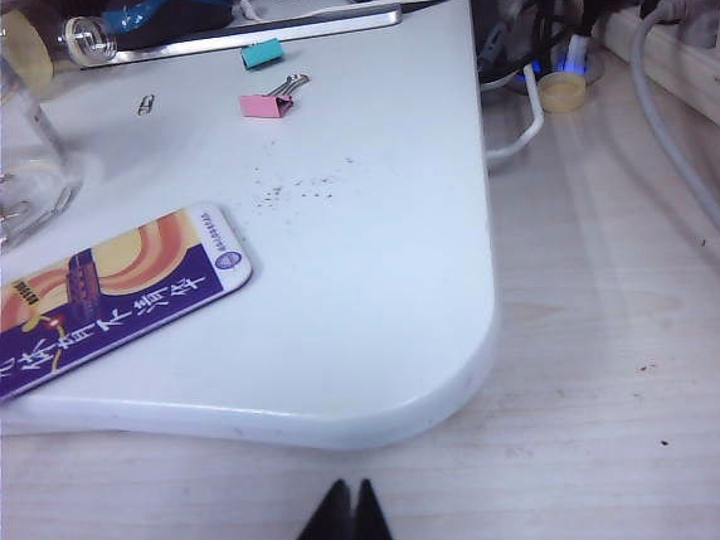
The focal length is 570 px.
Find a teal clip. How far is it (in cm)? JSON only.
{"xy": [261, 52], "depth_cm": 37.4}
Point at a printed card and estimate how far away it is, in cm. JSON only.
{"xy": [107, 292], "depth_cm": 22.6}
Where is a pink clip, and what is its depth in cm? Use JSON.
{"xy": [266, 102], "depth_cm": 32.1}
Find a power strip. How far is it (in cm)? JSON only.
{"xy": [705, 54], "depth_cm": 34.2}
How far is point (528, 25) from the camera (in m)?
0.407
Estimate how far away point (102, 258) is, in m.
0.244
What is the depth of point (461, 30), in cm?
37.1
